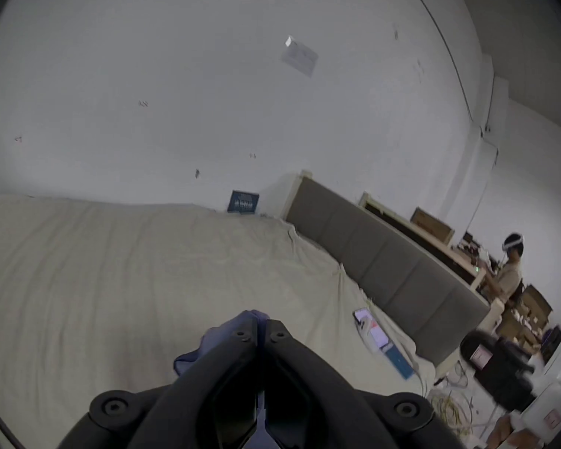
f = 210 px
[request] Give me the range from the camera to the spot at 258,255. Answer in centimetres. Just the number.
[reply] 81.2
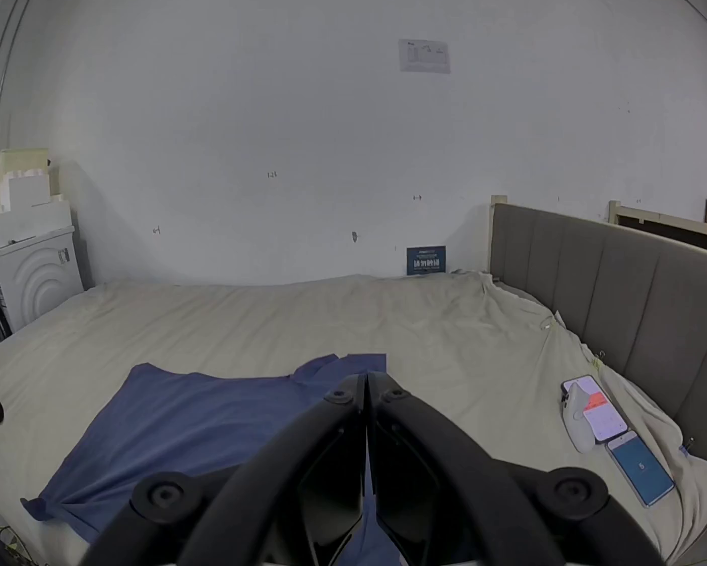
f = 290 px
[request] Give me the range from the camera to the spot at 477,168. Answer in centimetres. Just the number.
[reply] 109.0
